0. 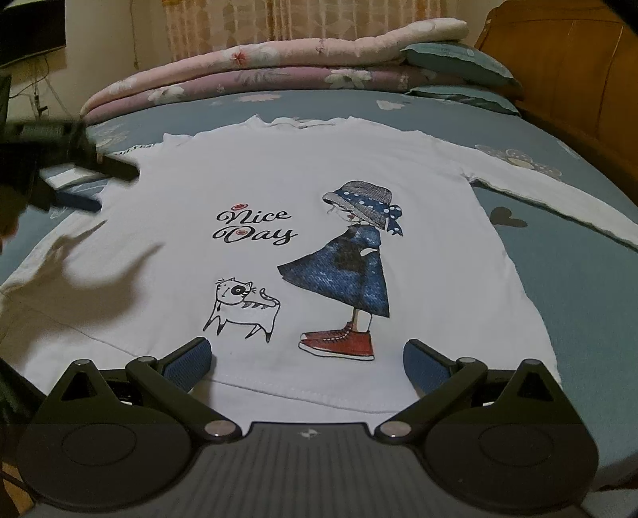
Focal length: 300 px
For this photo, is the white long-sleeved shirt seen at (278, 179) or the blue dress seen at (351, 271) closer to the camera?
blue dress

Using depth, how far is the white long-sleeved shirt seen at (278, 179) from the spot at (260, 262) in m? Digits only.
0.132

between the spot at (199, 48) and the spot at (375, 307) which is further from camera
spot at (199, 48)

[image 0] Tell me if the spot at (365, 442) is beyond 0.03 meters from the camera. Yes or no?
Yes.

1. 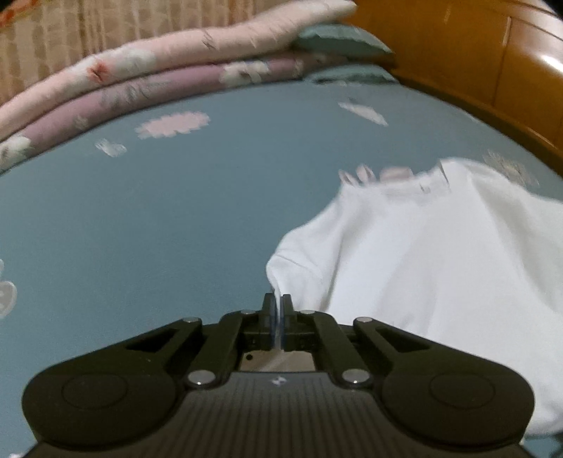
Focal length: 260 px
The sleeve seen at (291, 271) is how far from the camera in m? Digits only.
0.183

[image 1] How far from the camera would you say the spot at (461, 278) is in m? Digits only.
0.193

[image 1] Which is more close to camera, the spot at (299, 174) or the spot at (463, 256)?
spot at (463, 256)

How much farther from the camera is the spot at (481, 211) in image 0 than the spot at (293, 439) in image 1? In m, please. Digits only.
0.196

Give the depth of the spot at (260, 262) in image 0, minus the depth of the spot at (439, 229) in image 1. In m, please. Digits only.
-0.040

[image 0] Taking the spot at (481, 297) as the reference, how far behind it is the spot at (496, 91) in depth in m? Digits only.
0.626

